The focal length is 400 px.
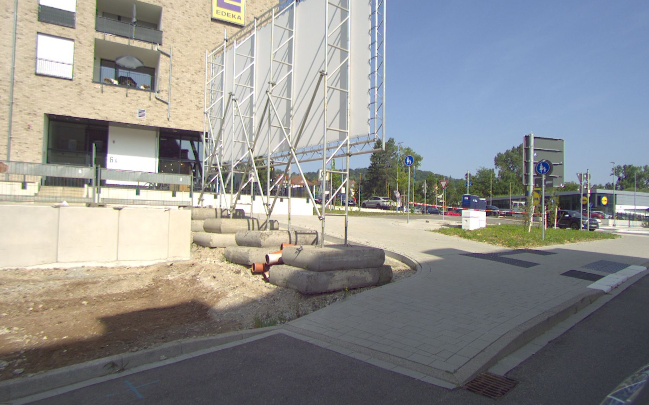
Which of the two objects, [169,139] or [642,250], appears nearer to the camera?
[642,250]

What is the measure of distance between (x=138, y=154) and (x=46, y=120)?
5.69 m

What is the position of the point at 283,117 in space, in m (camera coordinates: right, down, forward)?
(-0.92, -1.79, 8.65)

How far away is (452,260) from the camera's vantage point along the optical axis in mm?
8769

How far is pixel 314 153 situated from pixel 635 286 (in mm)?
6330

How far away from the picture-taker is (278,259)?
6886 mm

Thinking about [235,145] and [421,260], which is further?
[235,145]

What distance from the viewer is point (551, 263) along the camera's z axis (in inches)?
365

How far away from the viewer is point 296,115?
8253mm

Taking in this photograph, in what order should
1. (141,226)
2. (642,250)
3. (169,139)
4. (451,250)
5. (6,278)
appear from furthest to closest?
(169,139) → (642,250) → (451,250) → (141,226) → (6,278)

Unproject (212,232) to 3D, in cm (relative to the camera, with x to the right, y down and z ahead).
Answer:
(-243, 62, 845)

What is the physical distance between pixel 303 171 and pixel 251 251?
1.67m

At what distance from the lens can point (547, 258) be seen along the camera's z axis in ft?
32.5

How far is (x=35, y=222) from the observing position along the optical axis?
646 cm

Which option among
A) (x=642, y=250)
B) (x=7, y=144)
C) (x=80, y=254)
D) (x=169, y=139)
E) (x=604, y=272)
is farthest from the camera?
(x=169, y=139)

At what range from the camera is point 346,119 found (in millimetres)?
7146

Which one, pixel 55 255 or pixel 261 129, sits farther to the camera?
pixel 261 129

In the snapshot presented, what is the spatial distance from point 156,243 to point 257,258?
236 centimetres

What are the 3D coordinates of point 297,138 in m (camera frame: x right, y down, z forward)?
(-0.50, -1.12, 7.24)

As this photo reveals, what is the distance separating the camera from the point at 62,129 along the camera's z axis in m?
31.9

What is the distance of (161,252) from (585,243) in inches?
511

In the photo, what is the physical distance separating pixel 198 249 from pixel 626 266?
32.3 ft

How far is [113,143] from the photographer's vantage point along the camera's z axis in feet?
85.4
